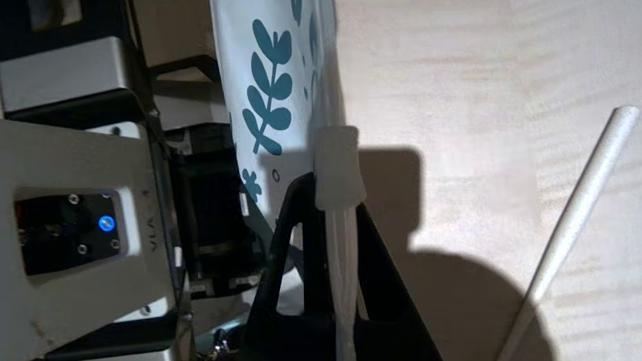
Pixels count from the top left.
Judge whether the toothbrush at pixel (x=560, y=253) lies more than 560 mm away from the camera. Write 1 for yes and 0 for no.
0
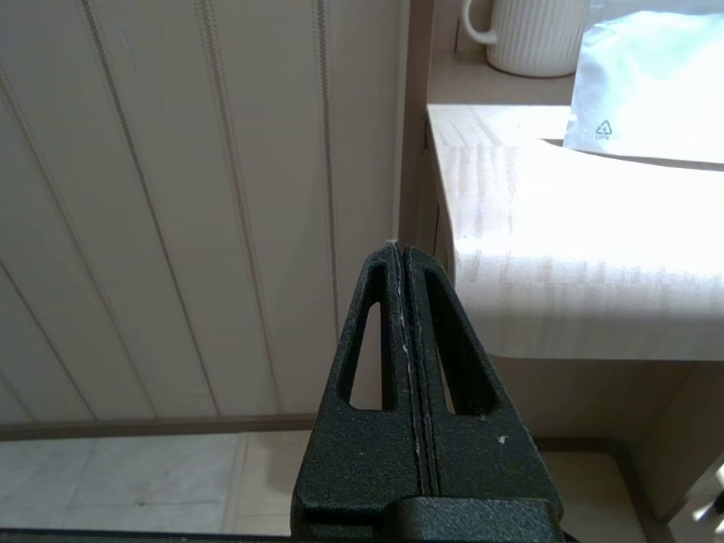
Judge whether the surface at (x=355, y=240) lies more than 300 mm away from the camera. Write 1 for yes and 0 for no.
1
